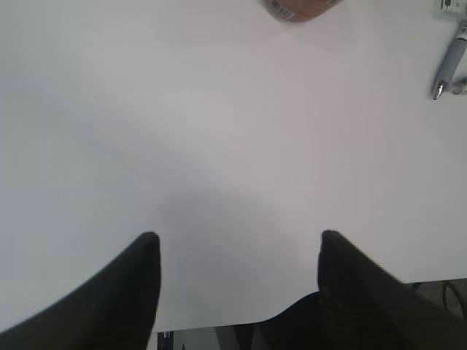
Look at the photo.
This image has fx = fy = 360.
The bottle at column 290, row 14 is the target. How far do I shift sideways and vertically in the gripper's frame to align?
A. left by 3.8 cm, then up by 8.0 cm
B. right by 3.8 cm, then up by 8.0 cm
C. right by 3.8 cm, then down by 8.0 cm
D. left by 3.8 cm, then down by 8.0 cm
B
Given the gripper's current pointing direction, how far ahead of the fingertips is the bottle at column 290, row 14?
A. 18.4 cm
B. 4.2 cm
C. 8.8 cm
A
